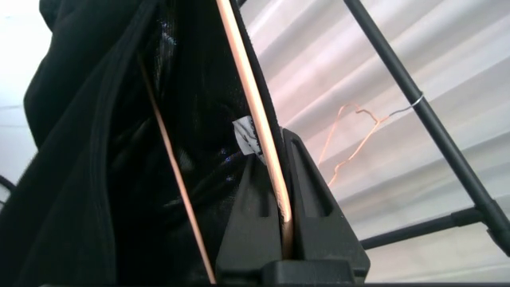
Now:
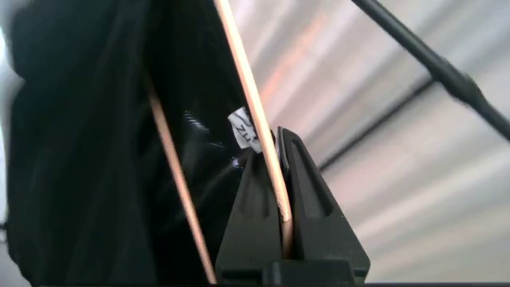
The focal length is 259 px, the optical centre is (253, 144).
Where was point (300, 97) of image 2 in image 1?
[328, 170]
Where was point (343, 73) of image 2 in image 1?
[377, 164]
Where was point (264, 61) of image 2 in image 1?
[305, 125]
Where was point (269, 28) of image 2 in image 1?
[321, 98]
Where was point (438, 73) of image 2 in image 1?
[483, 210]
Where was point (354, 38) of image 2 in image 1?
[397, 136]
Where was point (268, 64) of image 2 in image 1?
[308, 129]
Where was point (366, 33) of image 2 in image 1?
[411, 135]
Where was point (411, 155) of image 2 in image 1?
[422, 269]
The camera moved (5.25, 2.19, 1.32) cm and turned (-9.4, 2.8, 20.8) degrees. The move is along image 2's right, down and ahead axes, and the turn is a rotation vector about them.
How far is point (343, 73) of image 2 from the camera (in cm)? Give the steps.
In image 1: (377, 164)
Lens distortion: small
With the camera's turn undone = (377, 164) rotated by (9.4, -2.8, -20.8) degrees = (355, 80)
Disparity in x = 355 - 343 = 12 px
Pixels from centre = 355 - 253 = 102 px
Depth = (focal length * move right - pixels from centre * move ahead) / disparity = (259 * 5.25 - 102 * 1.32) / 12 = (1359.75 - 134.64) / 12 = 1225.11 / 12 = 102.1 cm
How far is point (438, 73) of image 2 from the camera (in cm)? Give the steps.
In image 1: (483, 210)
Lens distortion: small
With the camera's turn undone = (483, 210) rotated by (9.4, -2.8, -20.8) degrees = (462, 86)
Disparity in x = 462 - 438 = 24 px
Pixels from centre = 462 - 253 = 209 px
Depth = (focal length * move right - pixels from centre * move ahead) / disparity = (259 * 5.25 - 209 * 1.32) / 24 = (1359.75 - 275.88) / 24 = 1083.87 / 24 = 45.2 cm
